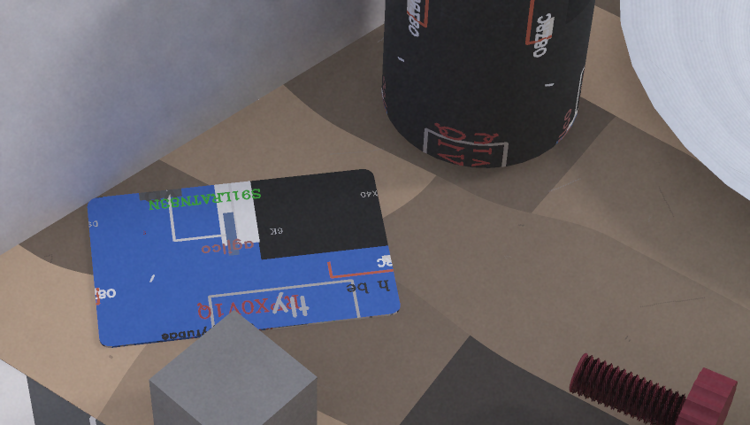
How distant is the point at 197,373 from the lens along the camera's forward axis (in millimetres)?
527

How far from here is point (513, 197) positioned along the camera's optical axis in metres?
0.606

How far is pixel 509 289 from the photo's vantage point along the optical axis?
0.585m

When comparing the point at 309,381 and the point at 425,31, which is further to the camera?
the point at 425,31

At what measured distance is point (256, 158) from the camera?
2.010ft

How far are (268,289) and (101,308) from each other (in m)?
0.048

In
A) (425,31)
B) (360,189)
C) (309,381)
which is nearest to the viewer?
(309,381)

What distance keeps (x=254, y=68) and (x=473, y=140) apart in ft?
0.237

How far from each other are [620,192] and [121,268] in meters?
0.151

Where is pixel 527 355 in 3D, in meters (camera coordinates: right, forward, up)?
(0.043, 0.571, -0.040)

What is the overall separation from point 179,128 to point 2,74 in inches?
3.26

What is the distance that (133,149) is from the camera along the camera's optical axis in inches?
23.59

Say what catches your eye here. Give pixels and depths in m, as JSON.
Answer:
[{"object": "bolt", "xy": [652, 398], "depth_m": 0.540}]

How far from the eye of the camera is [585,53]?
596 millimetres

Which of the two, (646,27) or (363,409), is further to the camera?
(646,27)

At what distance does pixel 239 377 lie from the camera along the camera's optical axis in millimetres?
527

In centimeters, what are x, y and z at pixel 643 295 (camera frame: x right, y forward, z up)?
(7.8, 58.5, -2.4)

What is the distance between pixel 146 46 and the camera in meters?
0.572
